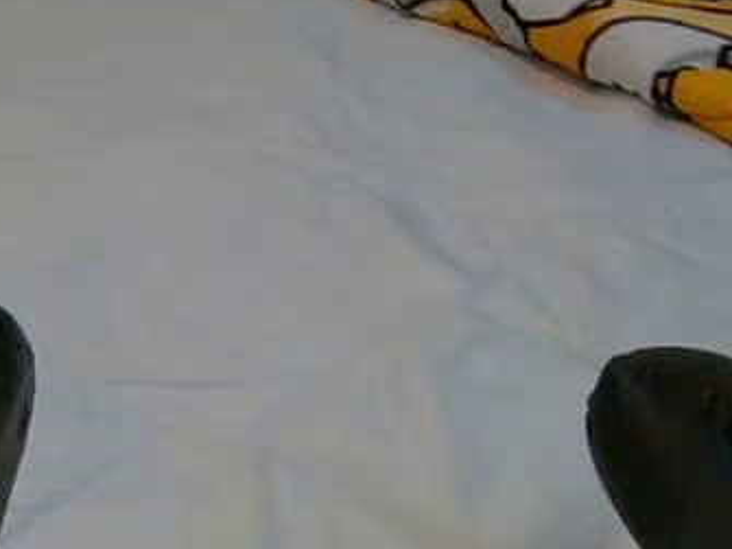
* **real distance the spot at pixel (151, 291) to the spot at pixel (645, 495) (centimeters):** 29.5
* **depth excess of the spot at pixel (232, 302) over the spot at pixel (9, 355) (centimeters):** 27.3
* **nearer the camera, the spot at pixel (601, 259) or the spot at pixel (645, 495):** spot at pixel (645, 495)
* **straight-line distance the spot at pixel (376, 138) to the spot at pixel (9, 355) (centimeters):** 43.4
* **the spot at pixel (151, 291) camera range (centimeters):** 36.7
